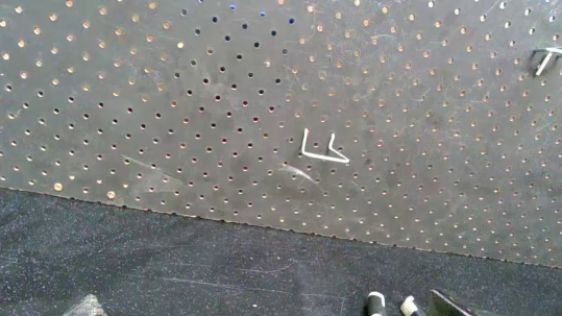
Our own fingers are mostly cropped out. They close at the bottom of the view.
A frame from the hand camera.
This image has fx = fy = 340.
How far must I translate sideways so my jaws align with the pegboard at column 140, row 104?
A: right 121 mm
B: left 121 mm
B
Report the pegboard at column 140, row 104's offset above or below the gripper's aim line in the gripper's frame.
up 4 mm
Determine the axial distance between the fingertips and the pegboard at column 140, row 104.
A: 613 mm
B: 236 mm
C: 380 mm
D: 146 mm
B
